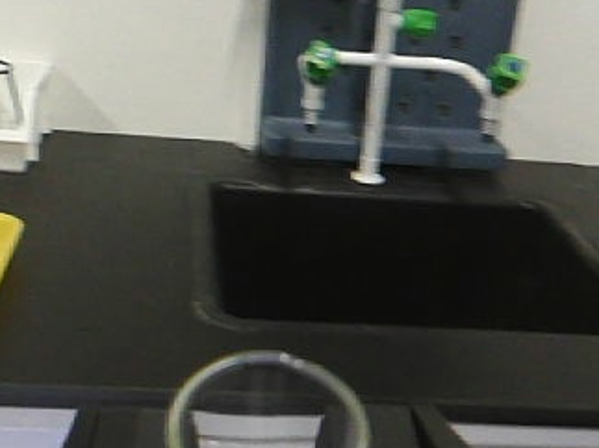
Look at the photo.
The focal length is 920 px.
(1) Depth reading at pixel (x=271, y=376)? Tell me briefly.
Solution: Depth: 0.4 feet.
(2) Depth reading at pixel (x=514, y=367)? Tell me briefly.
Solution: Depth: 3.0 feet.
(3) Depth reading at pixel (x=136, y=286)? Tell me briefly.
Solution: Depth: 3.3 feet.
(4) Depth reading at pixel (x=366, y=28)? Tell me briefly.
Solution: Depth: 4.7 feet.
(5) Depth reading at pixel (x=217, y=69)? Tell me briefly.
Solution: Depth: 4.8 feet.
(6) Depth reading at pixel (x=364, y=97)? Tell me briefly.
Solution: Depth: 4.9 feet.
